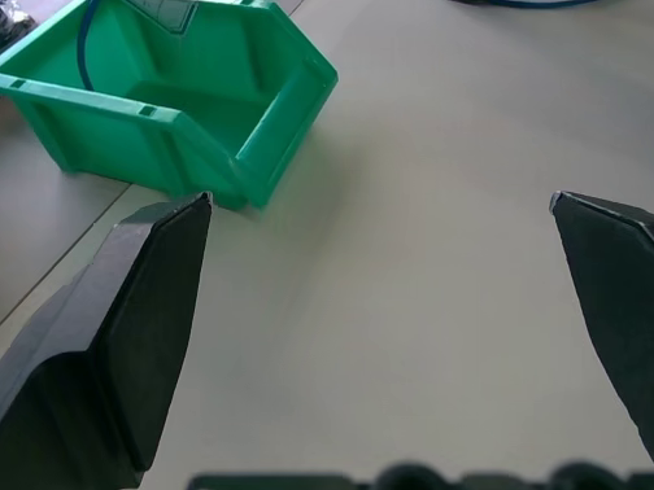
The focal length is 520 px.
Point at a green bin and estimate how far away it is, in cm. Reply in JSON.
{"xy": [208, 96], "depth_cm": 36.7}
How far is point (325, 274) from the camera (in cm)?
27.5
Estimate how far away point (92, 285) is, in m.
0.067
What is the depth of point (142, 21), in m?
0.344
